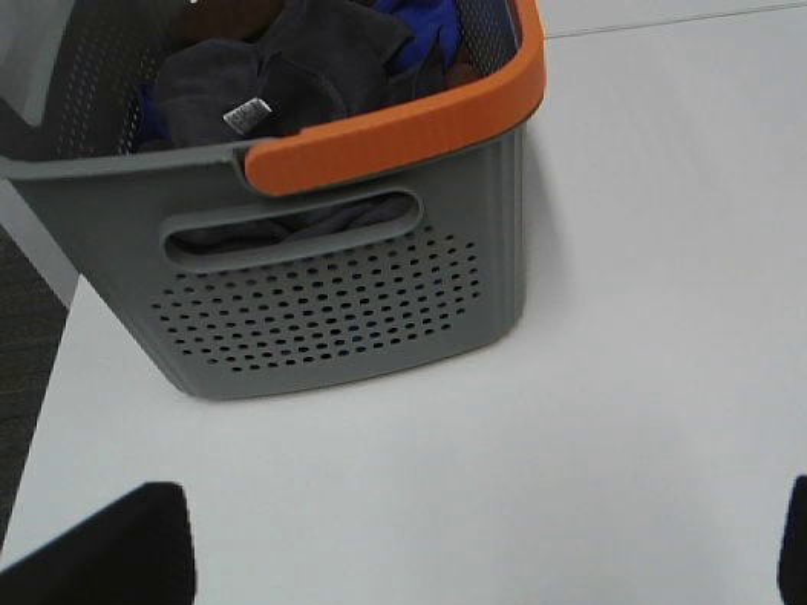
### For a straight-on approach to the towel at (x=284, y=78), what lateral and vertical repositioning does the gripper need first in inches?
5.0 inches left and 2.1 inches up, then it's aligned.

### Find the depth of the towel at (x=284, y=78). In inches, please.
It's about 19.7 inches away.

